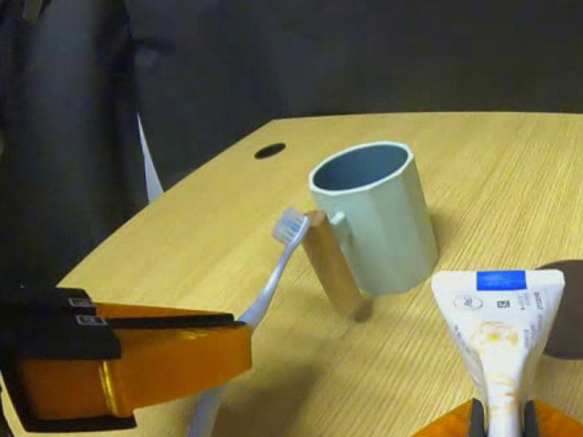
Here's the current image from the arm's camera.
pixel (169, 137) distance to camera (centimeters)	93
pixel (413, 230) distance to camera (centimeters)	30
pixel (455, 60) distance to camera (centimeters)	52
